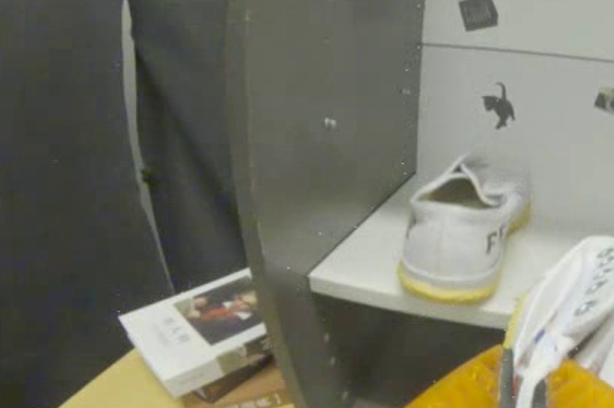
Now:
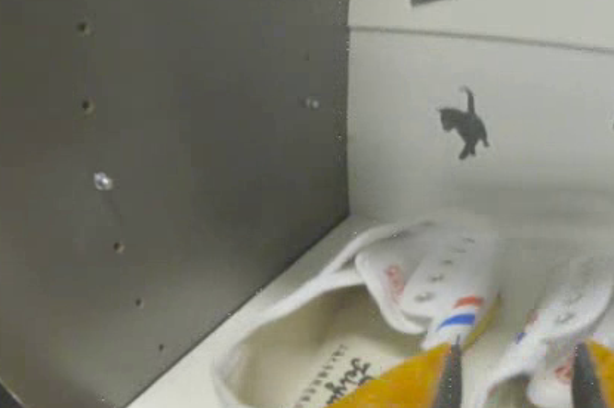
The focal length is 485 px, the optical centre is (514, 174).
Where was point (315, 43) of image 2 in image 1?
[407, 53]
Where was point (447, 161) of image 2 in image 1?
[488, 131]
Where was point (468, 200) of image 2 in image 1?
[500, 156]
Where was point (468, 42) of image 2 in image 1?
[500, 53]
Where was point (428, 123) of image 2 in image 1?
[476, 106]
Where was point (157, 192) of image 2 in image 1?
[343, 132]
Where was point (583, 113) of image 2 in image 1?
[574, 97]
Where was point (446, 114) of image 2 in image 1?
[487, 100]
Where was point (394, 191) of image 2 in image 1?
[450, 152]
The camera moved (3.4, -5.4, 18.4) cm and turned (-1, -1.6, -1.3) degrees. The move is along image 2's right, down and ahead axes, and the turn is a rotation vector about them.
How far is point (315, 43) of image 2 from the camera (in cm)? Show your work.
In image 1: (407, 53)
Lens distortion: too large to triangulate
Estimated depth ≈ 27.5 cm
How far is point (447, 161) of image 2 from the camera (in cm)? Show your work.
In image 1: (488, 131)
Lens distortion: too large to triangulate
Estimated depth ≈ 33.8 cm
